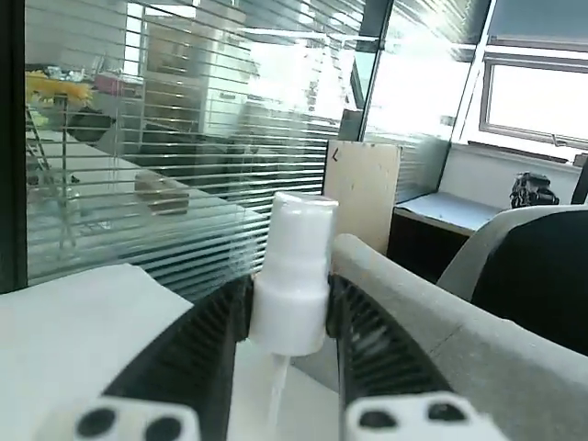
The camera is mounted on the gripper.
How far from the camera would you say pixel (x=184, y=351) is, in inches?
4 inches.

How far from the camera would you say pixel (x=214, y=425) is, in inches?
3 inches.

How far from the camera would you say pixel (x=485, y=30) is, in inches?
86 inches.

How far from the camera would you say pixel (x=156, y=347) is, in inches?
4 inches.

